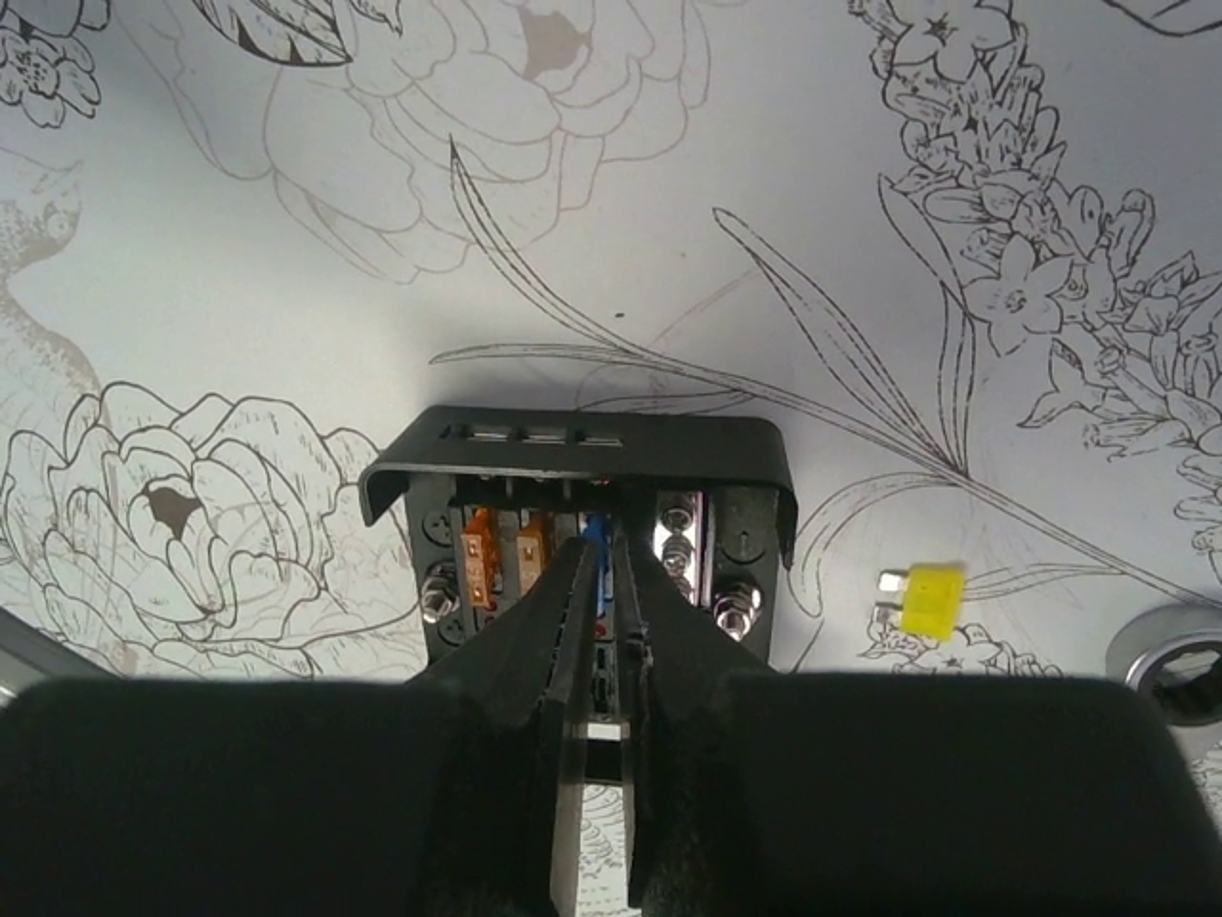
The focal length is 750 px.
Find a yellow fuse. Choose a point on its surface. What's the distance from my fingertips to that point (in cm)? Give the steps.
Where the fingertips would meet: at (588, 553), depth ~ 14.9 cm
Yellow fuse: at (936, 587), depth ~ 18.2 cm
Forward = object depth - fingertip depth = 18.2 - 14.9 = 3.3 cm
Right of the fingertips ~ 8.3 cm
Down from the fingertips ~ 1.2 cm
Total distance = sqrt(forward**2 + right**2 + down**2) = sqrt(3.3**2 + 8.3**2 + 1.2**2) = 9.0 cm
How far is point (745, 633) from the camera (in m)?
0.170
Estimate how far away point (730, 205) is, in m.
0.152
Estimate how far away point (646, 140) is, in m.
0.149
